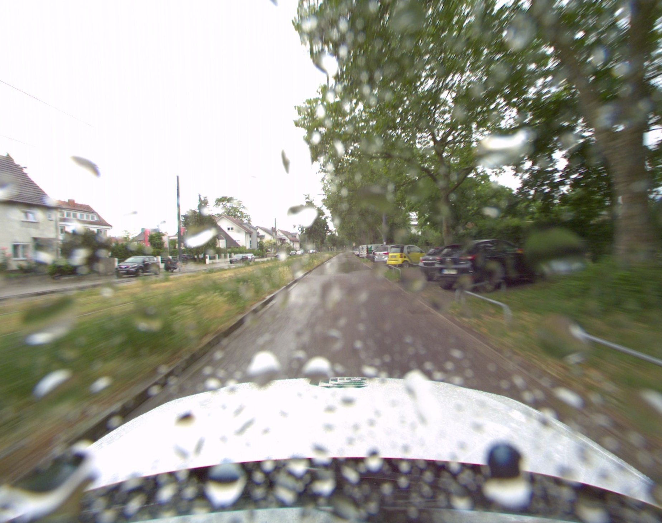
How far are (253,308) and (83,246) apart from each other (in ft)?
83.9

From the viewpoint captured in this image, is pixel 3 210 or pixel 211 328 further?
pixel 3 210

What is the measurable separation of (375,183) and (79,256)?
2352cm

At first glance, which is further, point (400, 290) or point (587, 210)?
point (587, 210)

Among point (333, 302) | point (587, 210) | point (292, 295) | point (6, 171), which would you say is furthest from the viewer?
point (6, 171)

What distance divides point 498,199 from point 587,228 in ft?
47.3

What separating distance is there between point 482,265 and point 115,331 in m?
8.99

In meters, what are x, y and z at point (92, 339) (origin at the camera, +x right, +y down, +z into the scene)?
(-3.20, 1.03, 4.75)

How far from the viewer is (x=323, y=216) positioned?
134 feet

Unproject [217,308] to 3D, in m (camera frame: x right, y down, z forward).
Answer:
(-2.48, 1.00, 7.69)

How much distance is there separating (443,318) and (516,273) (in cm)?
508

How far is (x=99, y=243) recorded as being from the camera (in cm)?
2758

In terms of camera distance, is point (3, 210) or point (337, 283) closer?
point (337, 283)

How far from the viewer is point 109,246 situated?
2819 cm

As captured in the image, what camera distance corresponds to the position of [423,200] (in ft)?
92.9

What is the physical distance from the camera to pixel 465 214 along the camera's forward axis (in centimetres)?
2666

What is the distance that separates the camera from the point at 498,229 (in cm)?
1965

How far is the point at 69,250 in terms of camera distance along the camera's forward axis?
26764 millimetres

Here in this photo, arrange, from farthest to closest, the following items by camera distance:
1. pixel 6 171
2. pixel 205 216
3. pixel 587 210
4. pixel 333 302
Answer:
1. pixel 205 216
2. pixel 6 171
3. pixel 587 210
4. pixel 333 302

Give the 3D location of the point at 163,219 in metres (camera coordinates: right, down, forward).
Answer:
(-19.74, -4.97, 41.17)

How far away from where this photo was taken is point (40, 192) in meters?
30.7

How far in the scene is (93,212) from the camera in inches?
2536

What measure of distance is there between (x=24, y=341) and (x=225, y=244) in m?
61.9
